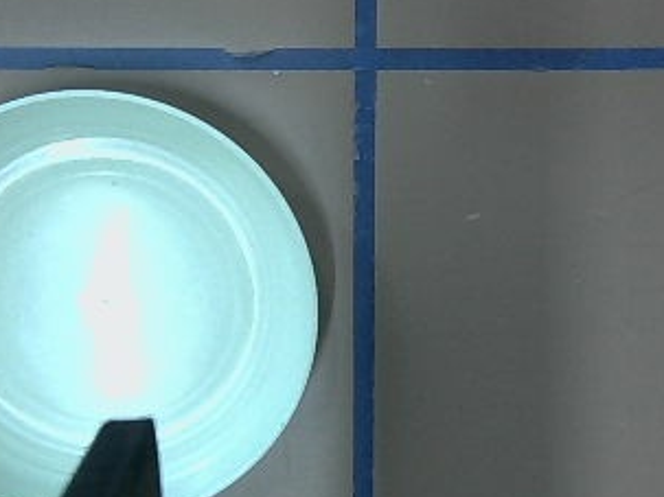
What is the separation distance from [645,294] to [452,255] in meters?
0.096

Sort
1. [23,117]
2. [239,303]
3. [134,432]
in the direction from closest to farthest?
[134,432], [23,117], [239,303]

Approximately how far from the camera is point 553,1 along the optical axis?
45.7 cm

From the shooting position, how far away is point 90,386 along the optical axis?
48.9cm

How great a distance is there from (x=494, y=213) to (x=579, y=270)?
5.0 centimetres

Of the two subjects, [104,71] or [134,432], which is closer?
[134,432]

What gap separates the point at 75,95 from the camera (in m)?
0.442

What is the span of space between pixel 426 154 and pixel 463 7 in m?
0.069

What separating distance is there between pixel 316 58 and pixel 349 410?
0.557ft

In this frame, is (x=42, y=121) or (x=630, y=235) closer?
(x=42, y=121)

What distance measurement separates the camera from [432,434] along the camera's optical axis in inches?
19.83

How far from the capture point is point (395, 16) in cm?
45.9

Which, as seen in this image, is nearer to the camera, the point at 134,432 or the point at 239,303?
the point at 134,432

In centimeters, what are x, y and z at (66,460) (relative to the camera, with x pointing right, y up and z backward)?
(-12.3, -9.8, -49.1)

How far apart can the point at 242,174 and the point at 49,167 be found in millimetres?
87

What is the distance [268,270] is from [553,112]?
0.150 m

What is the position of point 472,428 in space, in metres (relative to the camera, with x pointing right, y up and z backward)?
(0.069, -0.088, -0.503)

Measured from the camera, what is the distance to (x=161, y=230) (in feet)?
1.553

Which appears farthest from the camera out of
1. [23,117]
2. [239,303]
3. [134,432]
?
[239,303]

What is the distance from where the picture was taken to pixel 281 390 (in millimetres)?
477

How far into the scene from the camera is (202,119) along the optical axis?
0.470 m

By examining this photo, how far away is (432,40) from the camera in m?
0.461

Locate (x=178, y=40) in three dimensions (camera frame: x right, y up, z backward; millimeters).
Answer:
(-69, 94, -461)
